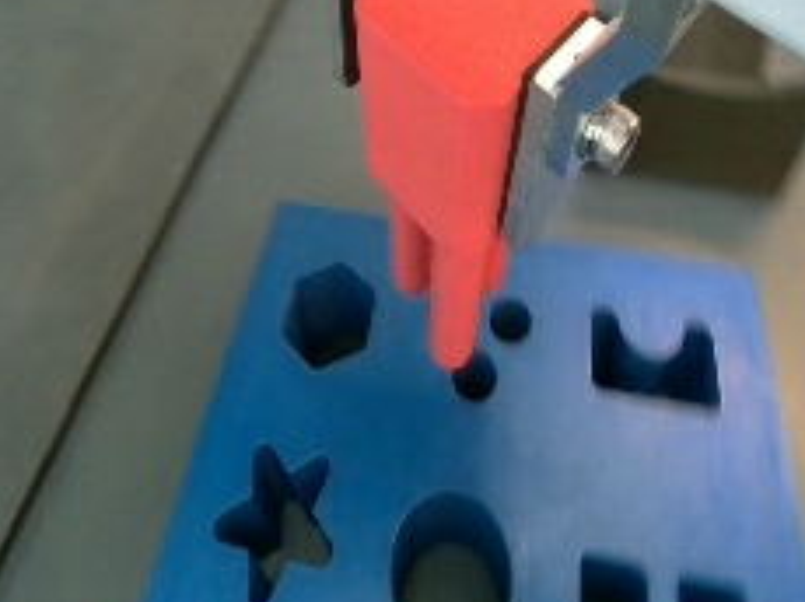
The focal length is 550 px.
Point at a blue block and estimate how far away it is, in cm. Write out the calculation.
Location: (610, 449)
Endpoints: (197, 444), (782, 444)
Size in pixels = 782 - 197 = 585 px
Real size ~ 22.8 cm
Distance = focal length * real size / size in pixels = 550 * 22.8 / 585 = 21.4 cm
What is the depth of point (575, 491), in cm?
20.3
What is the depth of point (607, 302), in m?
0.241
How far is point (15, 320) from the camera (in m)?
0.262
